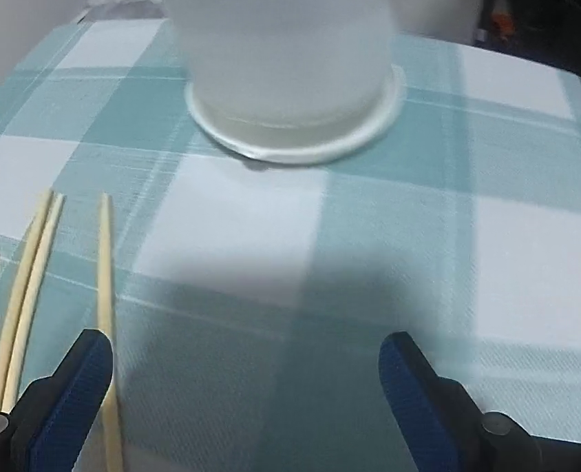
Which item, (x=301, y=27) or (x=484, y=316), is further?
(x=484, y=316)

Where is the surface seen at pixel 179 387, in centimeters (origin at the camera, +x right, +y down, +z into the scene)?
(-4.0, 5.7, 14.8)

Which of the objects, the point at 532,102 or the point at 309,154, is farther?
the point at 532,102

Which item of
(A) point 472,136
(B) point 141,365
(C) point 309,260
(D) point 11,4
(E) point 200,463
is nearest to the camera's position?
(E) point 200,463

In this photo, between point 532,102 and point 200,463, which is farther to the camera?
point 532,102

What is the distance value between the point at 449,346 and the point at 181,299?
0.11 meters

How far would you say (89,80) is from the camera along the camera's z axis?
0.834 ft

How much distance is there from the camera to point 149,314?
0.16m

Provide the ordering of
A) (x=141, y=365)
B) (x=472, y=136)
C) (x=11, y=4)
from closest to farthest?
(x=141, y=365) → (x=472, y=136) → (x=11, y=4)

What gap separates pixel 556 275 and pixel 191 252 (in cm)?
16.1

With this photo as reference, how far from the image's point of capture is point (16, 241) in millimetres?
185

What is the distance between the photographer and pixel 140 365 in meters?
0.15

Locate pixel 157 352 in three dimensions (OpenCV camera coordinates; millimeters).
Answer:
(-51, 46, 155)

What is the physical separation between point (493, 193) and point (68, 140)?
9.19 inches

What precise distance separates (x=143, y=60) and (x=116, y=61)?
0.02 meters

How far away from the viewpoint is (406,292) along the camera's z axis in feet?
0.54

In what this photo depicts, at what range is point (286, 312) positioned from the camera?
0.16m

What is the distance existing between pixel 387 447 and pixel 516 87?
0.709ft

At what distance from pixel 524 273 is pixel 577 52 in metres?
0.33

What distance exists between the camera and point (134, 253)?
18.0 centimetres

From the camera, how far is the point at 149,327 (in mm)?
161

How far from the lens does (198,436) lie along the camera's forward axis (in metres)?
0.14

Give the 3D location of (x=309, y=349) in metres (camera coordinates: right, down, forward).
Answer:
(0.007, 0.042, 0.154)
